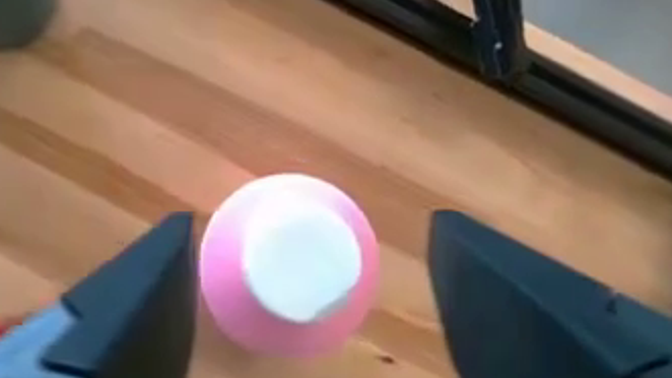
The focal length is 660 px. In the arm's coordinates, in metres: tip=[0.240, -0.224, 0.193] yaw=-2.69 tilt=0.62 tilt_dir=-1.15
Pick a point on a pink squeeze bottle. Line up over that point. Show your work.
Pink squeeze bottle: pixel (287, 244)
Spot straight below the gripper: (303, 250)
Gap right in the image: about -0.004 m
Gap up in the image: about 0.001 m
Image right, in the arm's axes = (cos(yaw), sin(yaw)) = (cos(-2.69), sin(-2.69)) = (-0.900, -0.436)
Image up, in the arm's axes = (-sin(yaw), cos(yaw)) = (0.436, -0.900)
Move = gap right * image right + gap up * image up = -0.004 * (-0.900, -0.436) + 0.001 * (0.436, -0.900) = (0.004, 0.001) m
Goal = tip + move = (0.240, -0.224) + (0.004, 0.001) = (0.244, -0.223) m
Distance to move = sqrt(0.004^2 + 0.001^2) = 0.004 m
Lined up already (within 0.02 m)? 0.004 < 0.02, so yes
